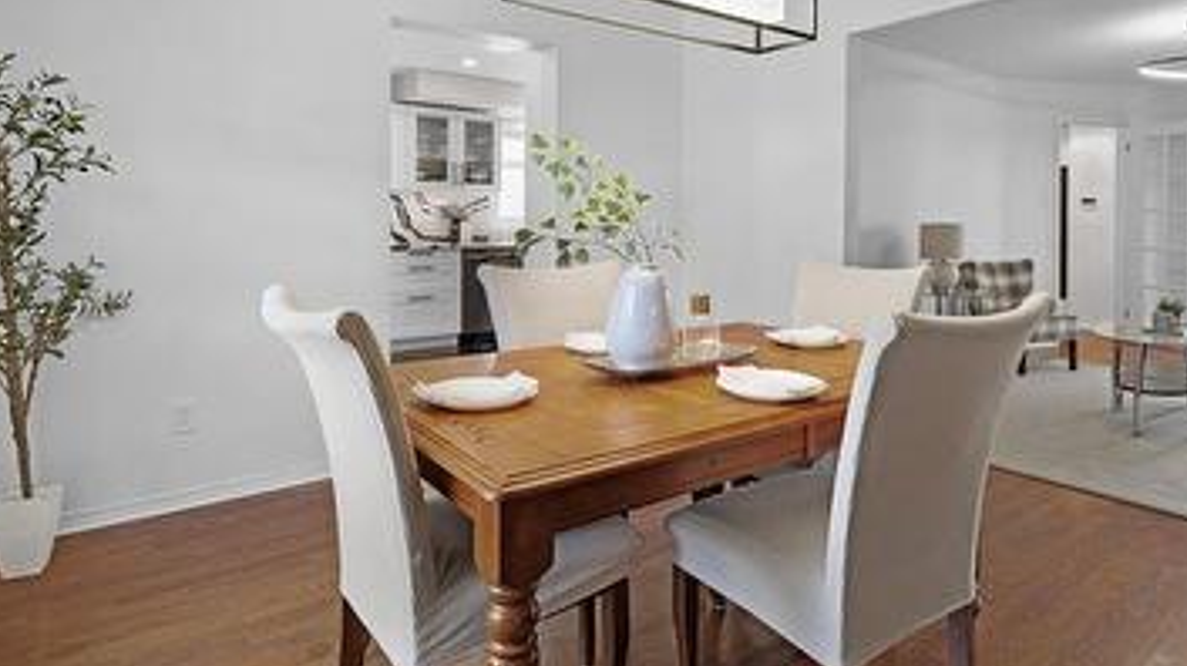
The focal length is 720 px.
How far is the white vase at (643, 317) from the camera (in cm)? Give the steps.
Edges: (639, 265), (639, 370)
True size ≈ 26.8 cm
Size in pixels = 370 - 265 = 105 px
Depth = focal length · true size / size in pixels = 720 · 26.8 / 105 = 183.8 cm
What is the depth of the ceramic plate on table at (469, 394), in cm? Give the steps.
Edges: (415, 398), (538, 386)
True size ≈ 27.1 cm
Size in pixels = √((538 - 415)² + (398 - 386)²) = 124 px
Depth = focal length · true size / size in pixels = 720 · 27.1 / 124 = 157.4 cm
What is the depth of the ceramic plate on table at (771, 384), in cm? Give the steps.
Edges: (714, 379), (824, 391)
True size ≈ 25.7 cm
Size in pixels = √((824 - 714)² + (391 - 379)²) = 111 px
Depth = focal length · true size / size in pixels = 720 · 25.7 / 111 = 166.7 cm
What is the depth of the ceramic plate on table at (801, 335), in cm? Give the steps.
Edges: (766, 338), (846, 334)
True size ≈ 25.1 cm
Size in pixels = √((846 - 766)² + (338 - 334)²) = 80 px
Depth = focal length · true size / size in pixels = 720 · 25.1 / 80 = 225.9 cm
